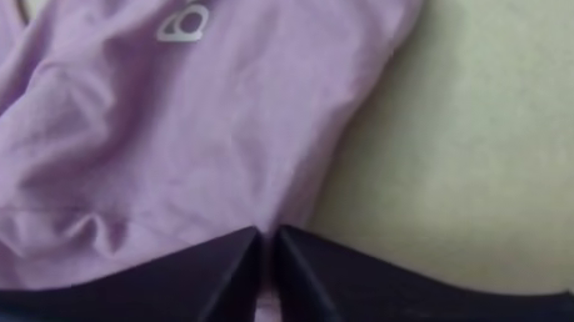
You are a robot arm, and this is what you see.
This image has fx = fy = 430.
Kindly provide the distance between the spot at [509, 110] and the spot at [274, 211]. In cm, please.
Around 7.7 cm.
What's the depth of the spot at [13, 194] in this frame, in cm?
12.9 cm.
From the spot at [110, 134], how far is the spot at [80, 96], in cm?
I get 1.7 cm.
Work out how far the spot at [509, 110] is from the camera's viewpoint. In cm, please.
The spot at [509, 110] sits about 11.8 cm away.
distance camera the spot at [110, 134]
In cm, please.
Depth: 13.4 cm.
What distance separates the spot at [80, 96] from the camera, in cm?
Estimated at 13.1 cm.
